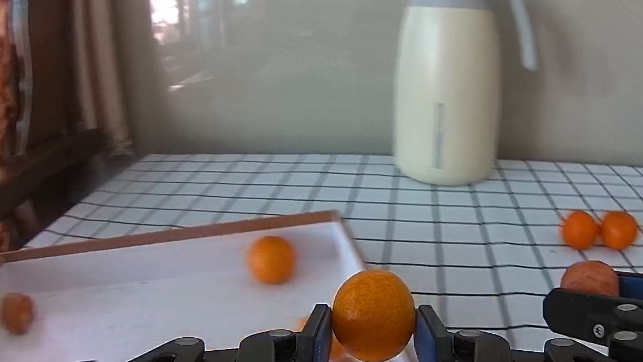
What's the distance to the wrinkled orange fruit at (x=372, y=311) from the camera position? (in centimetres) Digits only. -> 14.0
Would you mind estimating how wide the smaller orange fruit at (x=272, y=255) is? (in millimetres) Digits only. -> 40
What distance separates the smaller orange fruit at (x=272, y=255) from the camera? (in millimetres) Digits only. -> 326
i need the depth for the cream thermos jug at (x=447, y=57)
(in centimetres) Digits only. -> 45.4
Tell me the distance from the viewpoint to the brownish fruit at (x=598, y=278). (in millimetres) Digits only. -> 161
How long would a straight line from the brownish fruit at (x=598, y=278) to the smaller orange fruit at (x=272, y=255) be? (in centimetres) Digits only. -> 24.1
